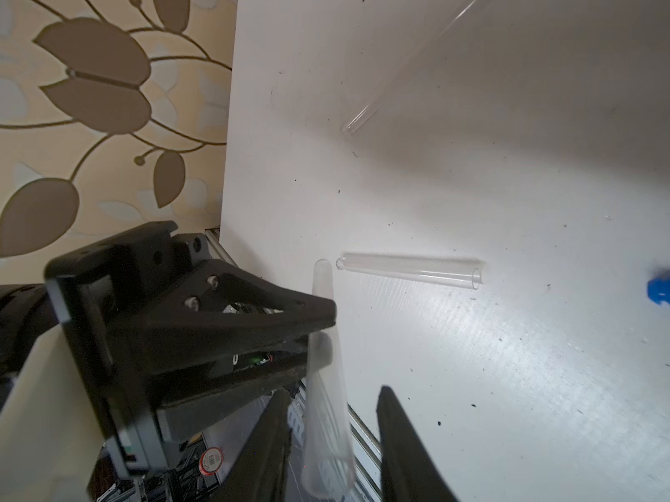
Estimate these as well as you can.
- What distance is pixel [438, 285] from the camera at in centimetres? Number only.
= 23.7
- Between pixel [468, 333] and pixel [534, 152], which is further from where the shot was taken?
= pixel [468, 333]
- Please determine how far apart pixel [534, 152] and pixel [468, 333] are. Give it in centimetres. Number only.
= 12.7
